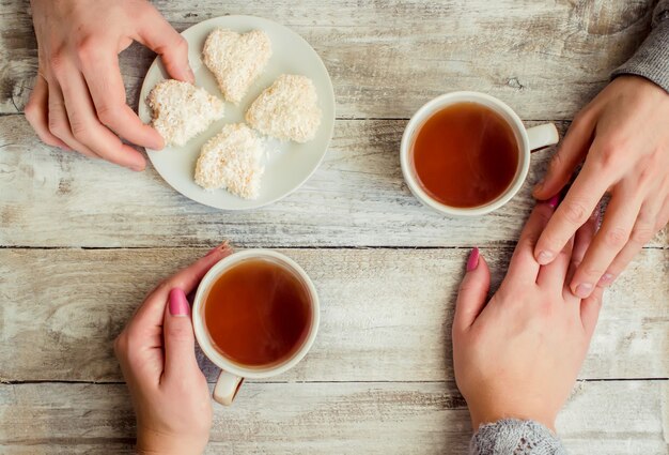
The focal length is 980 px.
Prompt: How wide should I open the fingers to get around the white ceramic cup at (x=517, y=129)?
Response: 8 centimetres, roughly.

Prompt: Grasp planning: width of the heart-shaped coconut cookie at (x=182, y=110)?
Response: roughly 5 centimetres

